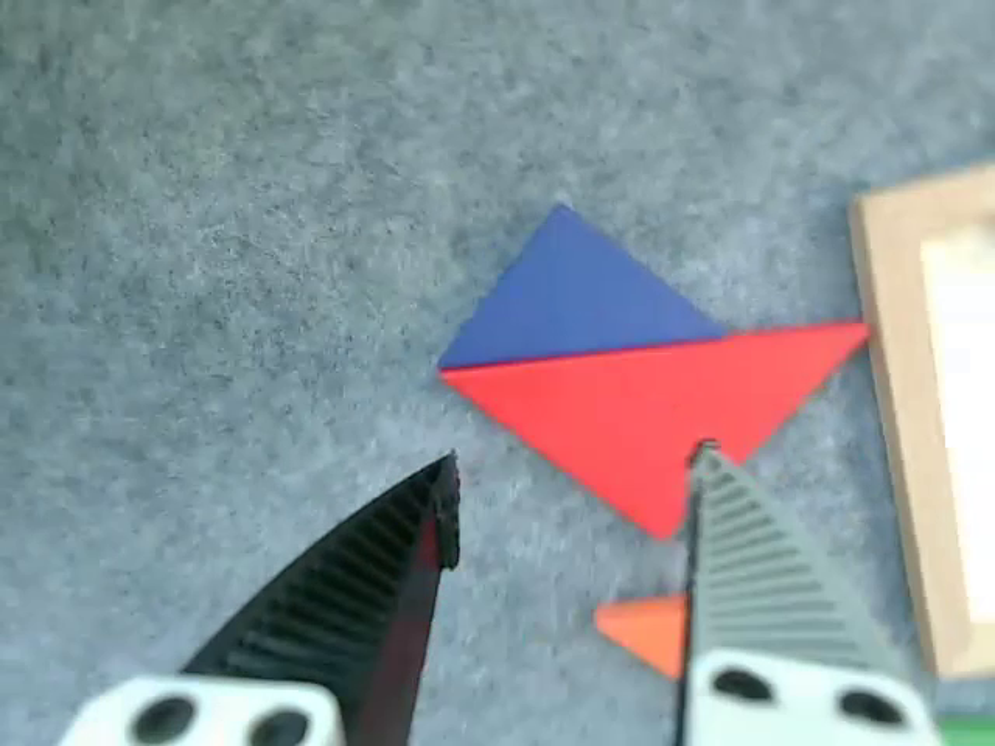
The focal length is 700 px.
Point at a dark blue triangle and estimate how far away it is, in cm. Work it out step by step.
Pixel: (576, 296)
Edge pixels: (566, 208), (582, 353)
Apparent size = √((582 − 566)² + (353 − 208)²) = 146 px
True size ≈ 3.3 cm
Distance = focal length × true size ÷ apparent size = 700 × 3.3 ÷ 146 = 15.8 cm
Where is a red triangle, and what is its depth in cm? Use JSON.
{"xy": [619, 418], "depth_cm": 16.3}
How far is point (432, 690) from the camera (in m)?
0.200
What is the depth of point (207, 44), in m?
0.160
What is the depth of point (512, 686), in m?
0.196
